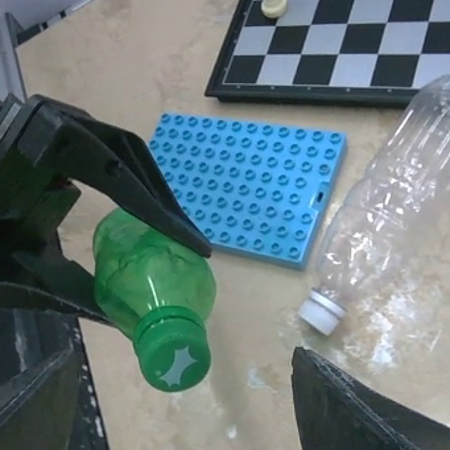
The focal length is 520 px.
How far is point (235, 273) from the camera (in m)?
0.462
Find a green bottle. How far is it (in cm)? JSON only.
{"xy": [155, 287], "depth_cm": 23.5}
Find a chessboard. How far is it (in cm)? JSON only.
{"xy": [359, 38], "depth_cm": 47.4}
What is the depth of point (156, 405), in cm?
44.6
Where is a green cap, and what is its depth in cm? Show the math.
Pixel: (169, 337)
Edges: (163, 307), (181, 389)
Apparent size = √((181 - 163)² + (389 - 307)²) = 84 px
Physical size ≈ 3.5 cm
Depth = focal length · physical size / apparent size = 520 · 3.5 / 84 = 21.7 cm
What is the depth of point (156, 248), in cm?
25.0
